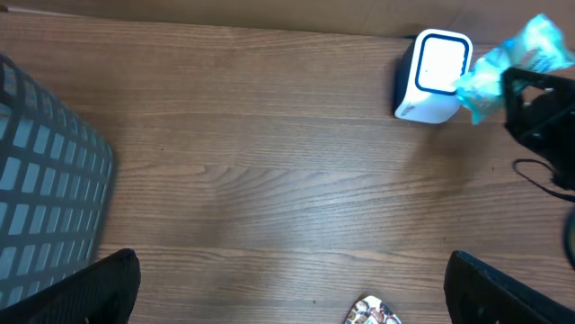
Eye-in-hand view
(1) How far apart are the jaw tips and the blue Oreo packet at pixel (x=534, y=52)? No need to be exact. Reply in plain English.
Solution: The blue Oreo packet at pixel (x=534, y=52) is located 36 centimeters from the end effector's fingertips.
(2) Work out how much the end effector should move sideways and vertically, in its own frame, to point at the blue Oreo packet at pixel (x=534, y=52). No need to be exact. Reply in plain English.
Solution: Aligning the claw with the blue Oreo packet at pixel (x=534, y=52) in the gripper's frame takes 26 centimeters to the right and 4 centimeters up.
